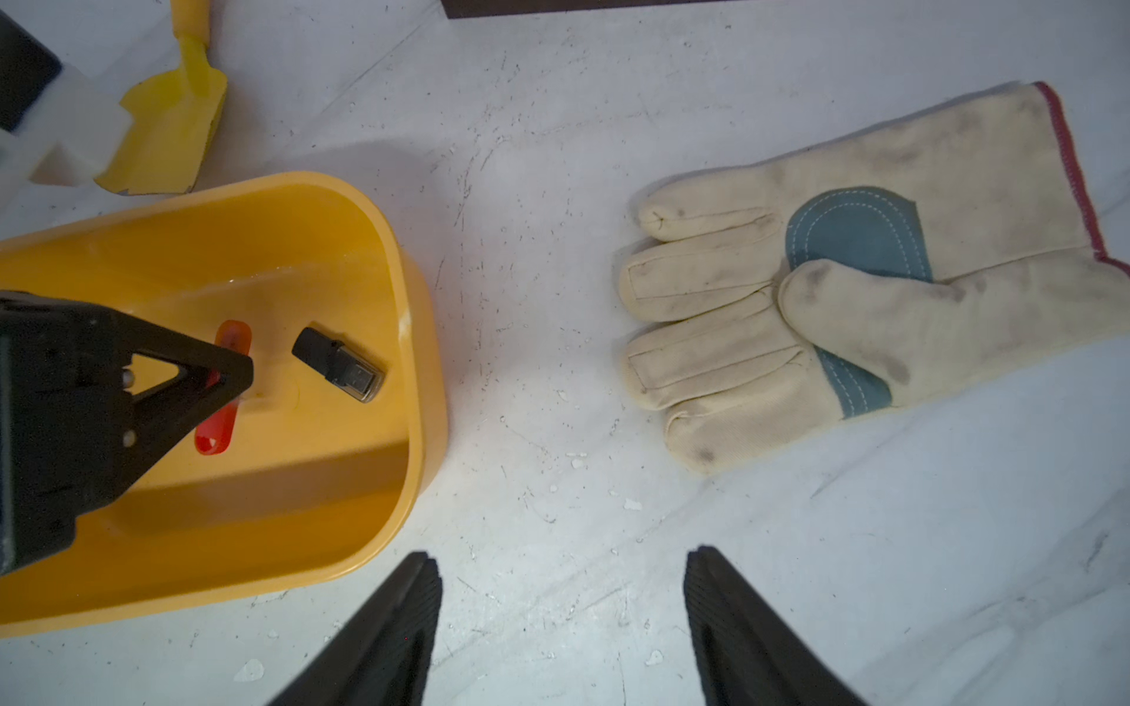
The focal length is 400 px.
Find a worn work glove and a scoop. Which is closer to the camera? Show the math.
Worn work glove: at (880, 268), depth ≈ 21.0 cm
Scoop: at (174, 104), depth ≈ 25.6 cm
Comparison: 21.0 < 25.6
Answer: worn work glove
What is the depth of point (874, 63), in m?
0.23
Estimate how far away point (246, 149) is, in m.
0.26
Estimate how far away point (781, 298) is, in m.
0.20
